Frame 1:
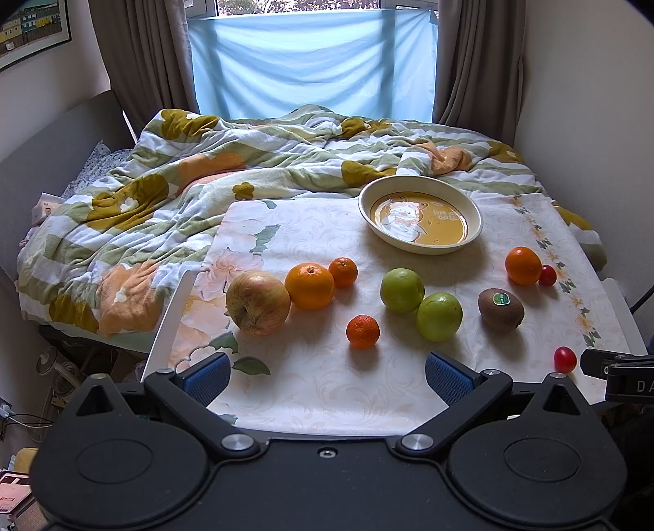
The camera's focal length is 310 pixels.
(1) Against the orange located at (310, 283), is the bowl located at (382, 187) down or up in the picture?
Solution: up
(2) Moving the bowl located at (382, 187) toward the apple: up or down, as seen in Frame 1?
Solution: down
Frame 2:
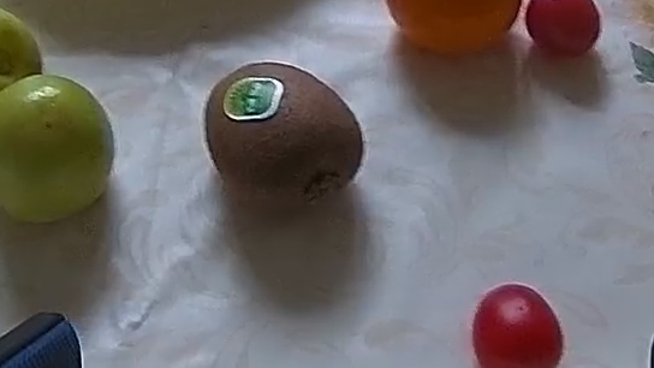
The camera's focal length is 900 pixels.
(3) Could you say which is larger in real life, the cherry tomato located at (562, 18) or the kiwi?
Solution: the kiwi
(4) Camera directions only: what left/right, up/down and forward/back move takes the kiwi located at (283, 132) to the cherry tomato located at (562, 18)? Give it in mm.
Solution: 108 mm right, then 45 mm up, then 57 mm forward
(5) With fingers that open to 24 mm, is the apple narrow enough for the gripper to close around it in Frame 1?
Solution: no
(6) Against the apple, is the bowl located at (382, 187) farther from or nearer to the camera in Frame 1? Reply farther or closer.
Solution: farther
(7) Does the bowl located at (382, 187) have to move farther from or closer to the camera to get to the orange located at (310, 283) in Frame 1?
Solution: closer
